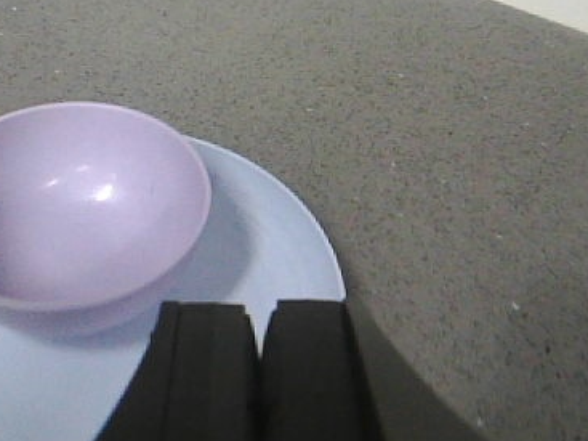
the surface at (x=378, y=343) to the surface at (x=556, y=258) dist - 38.1cm
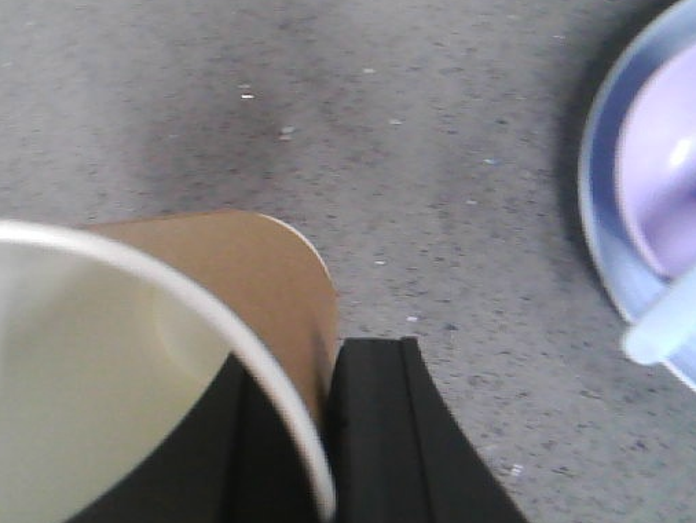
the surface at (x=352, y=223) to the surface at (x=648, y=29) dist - 16.5cm
